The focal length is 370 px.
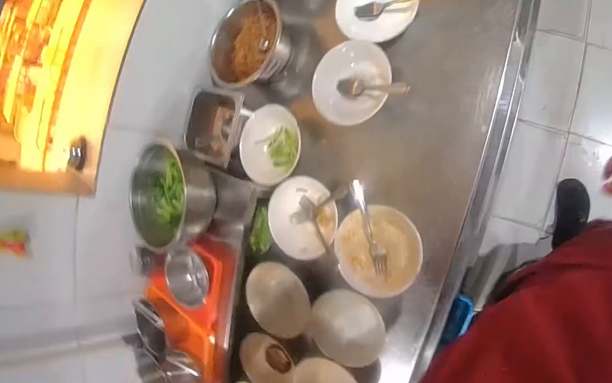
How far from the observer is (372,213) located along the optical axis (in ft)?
2.132

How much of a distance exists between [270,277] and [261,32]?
0.525 metres

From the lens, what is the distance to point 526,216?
120.2cm

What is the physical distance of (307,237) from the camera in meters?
0.716

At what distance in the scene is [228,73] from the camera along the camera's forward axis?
32.66 inches

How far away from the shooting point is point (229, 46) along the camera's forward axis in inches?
32.46

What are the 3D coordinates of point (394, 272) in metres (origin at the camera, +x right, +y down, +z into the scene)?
(0.154, 0.146, 0.634)

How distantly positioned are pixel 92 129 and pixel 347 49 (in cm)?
57.6

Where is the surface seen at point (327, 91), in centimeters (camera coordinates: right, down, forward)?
(3.7, -18.7, 67.9)

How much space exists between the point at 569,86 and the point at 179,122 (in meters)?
1.336

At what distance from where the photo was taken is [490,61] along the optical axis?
0.554 metres

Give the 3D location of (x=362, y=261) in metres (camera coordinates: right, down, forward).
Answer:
(0.100, 0.129, 0.663)

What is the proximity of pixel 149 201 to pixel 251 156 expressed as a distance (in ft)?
0.831

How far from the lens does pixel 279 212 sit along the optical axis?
74.1 cm

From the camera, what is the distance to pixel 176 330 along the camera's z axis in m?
0.876

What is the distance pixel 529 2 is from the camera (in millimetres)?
722

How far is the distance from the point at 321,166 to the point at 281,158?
92 millimetres
